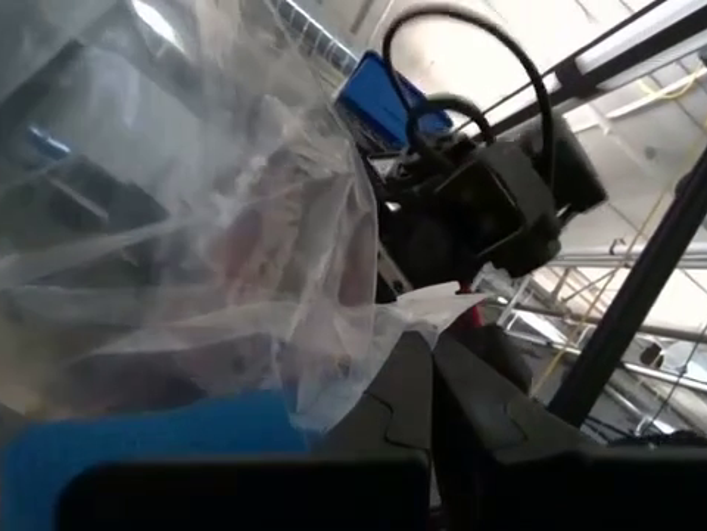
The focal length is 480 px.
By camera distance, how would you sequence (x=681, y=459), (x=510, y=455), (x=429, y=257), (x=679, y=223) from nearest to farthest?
(x=681, y=459) → (x=510, y=455) → (x=429, y=257) → (x=679, y=223)

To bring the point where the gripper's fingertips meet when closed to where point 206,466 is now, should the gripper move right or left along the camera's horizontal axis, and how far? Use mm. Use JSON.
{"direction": "left", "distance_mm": 27}

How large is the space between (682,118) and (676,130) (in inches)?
3.99

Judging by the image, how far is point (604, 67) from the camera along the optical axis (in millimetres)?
1760

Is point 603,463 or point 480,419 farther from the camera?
point 480,419

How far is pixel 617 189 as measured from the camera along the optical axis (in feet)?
11.962

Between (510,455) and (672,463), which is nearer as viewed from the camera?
(672,463)

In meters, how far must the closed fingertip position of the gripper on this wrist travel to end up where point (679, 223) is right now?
0.615

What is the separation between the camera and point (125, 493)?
36 millimetres

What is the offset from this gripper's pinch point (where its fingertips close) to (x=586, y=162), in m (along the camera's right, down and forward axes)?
(0.126, -0.083, 0.175)

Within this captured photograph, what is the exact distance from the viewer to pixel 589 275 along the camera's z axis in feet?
14.000

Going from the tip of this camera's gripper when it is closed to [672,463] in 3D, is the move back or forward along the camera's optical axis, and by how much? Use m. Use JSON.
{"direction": "back", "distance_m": 0.075}

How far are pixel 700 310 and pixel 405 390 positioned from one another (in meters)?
4.320

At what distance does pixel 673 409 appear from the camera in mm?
4150

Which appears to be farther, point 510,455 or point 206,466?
point 510,455

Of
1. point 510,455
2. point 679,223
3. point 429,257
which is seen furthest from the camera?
point 679,223

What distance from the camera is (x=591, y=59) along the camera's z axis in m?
1.851

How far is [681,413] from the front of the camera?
13.544 feet

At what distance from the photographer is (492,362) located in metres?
0.235

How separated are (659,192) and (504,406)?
3981 millimetres

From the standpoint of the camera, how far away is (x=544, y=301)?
456.3 centimetres

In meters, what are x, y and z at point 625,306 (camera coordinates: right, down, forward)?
(0.333, 0.050, 0.562)

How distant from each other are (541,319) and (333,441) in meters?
4.876

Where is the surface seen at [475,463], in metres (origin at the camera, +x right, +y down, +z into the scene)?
(0.017, 0.028, 0.066)

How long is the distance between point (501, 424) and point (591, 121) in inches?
151.84

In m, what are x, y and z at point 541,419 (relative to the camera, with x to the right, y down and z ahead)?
(0.026, 0.021, 0.063)
